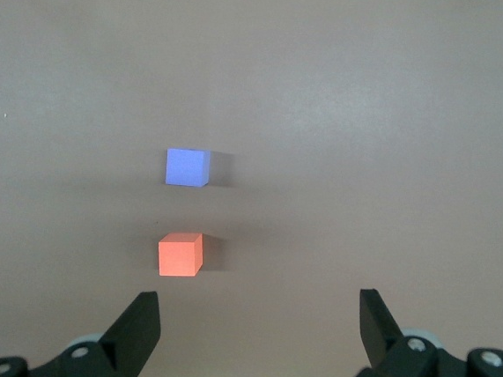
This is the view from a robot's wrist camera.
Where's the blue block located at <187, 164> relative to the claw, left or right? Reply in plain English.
Pretty sure it's left.
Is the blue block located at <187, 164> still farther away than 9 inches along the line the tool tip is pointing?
yes
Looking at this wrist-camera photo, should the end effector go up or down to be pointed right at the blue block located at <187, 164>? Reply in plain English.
In the picture, up.
